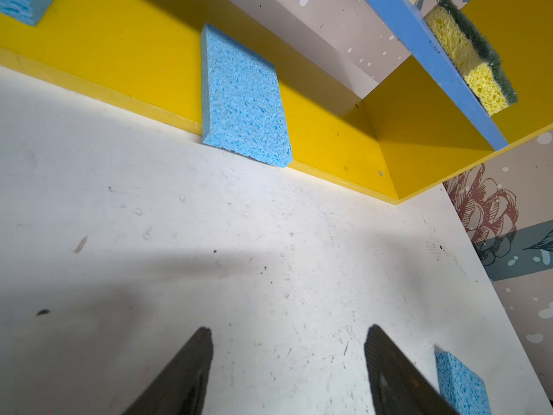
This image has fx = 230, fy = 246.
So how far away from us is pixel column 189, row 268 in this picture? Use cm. 14.4 cm.
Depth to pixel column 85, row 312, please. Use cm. 11.1 cm.
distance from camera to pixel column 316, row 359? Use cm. 16.9 cm.
